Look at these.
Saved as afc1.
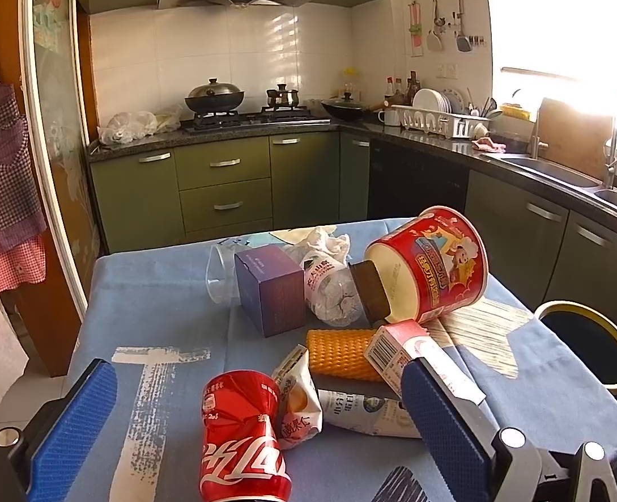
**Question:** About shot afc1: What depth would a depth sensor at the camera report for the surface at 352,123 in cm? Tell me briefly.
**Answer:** Depth: 181.9 cm.

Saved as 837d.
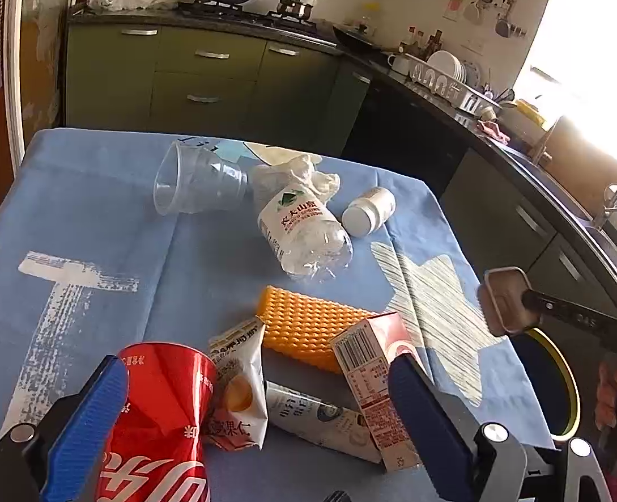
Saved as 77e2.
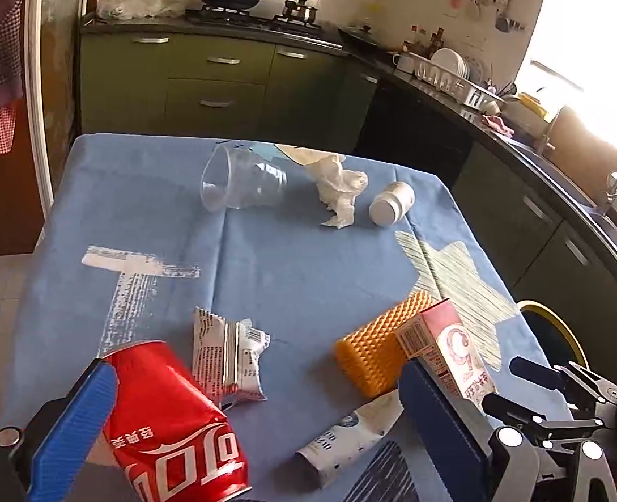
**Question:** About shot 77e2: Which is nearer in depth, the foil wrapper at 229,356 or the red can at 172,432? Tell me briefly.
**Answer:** The red can.

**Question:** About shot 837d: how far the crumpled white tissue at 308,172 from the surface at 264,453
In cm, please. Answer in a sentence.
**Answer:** It comes to 29.0 cm.

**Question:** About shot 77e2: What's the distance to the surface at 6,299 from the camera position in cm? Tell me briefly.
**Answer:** Maybe 85.9 cm.

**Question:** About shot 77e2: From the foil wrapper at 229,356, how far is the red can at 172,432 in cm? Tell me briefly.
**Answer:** Just about 7.7 cm.

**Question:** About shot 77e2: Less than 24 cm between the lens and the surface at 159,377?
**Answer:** yes

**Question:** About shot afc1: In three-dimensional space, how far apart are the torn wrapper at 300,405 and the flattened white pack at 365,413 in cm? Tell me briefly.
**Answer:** Around 6.0 cm, point to point.

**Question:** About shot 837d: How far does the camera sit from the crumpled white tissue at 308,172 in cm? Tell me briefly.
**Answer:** Looks like 38.8 cm.

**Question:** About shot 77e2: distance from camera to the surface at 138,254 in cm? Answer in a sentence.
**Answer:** The depth is 31.2 cm.

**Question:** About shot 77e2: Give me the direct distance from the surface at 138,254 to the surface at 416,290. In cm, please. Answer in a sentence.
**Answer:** The distance is about 30.9 cm.

